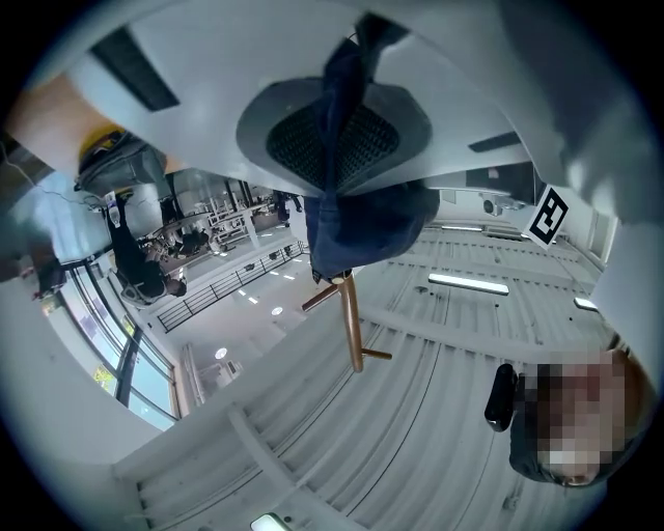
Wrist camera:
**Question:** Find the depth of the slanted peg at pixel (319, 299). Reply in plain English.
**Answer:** The distance from the camera to the slanted peg at pixel (319, 299) comes out to 1.0 ft.

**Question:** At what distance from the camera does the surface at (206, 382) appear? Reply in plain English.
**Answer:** The depth at the surface at (206, 382) is 12.1 ft.

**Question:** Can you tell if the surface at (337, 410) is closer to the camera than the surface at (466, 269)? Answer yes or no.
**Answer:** yes

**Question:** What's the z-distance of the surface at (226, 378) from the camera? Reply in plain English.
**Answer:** The range from the camera to the surface at (226, 378) is 12.7 ft.

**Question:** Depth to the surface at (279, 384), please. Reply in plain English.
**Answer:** In camera coordinates, the surface at (279, 384) has a depth of 4.8 ft.

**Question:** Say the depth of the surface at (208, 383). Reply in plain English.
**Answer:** The surface at (208, 383) sits 12.0 ft from the camera.

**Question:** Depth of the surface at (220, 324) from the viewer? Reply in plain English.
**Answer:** The estimated depth of the surface at (220, 324) from the camera is 18.2 ft.

